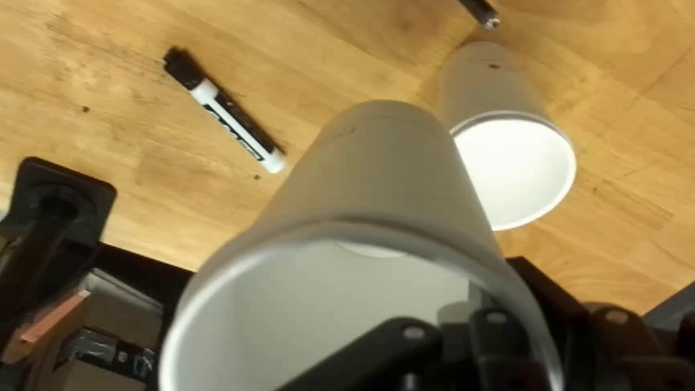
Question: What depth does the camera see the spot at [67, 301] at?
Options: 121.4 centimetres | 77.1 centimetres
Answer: 121.4 centimetres

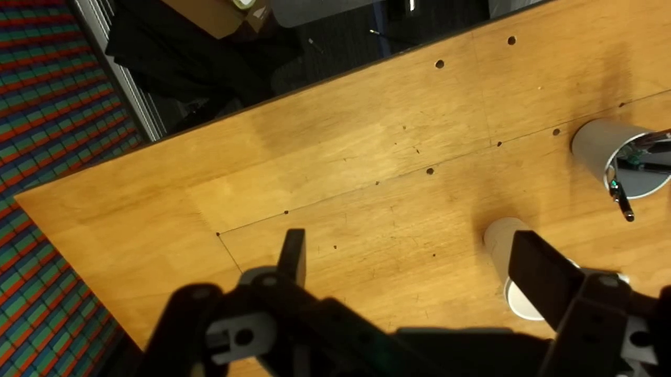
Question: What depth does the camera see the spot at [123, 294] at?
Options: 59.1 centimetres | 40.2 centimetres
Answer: 59.1 centimetres

